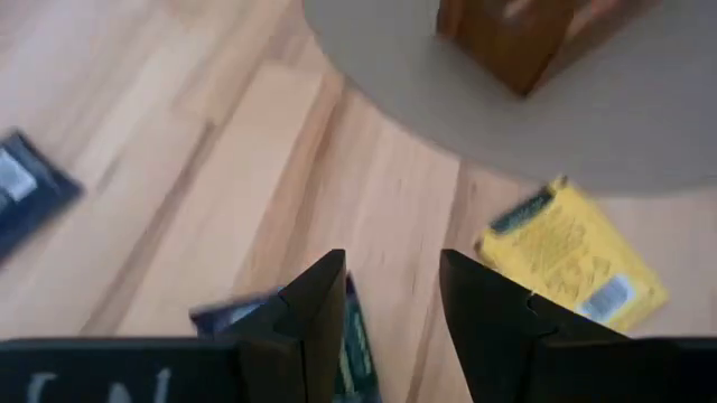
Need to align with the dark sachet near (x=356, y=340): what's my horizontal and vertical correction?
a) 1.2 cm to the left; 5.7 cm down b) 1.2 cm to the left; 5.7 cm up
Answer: a
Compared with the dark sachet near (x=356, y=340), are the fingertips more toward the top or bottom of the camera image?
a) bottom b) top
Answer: b
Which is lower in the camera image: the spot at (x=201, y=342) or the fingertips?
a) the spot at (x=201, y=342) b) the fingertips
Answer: a
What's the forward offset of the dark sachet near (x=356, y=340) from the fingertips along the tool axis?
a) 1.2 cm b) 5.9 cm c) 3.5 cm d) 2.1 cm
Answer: c
